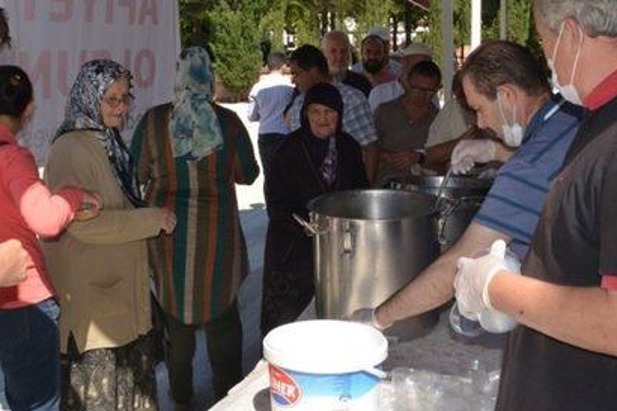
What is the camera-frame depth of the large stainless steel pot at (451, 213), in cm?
230.3
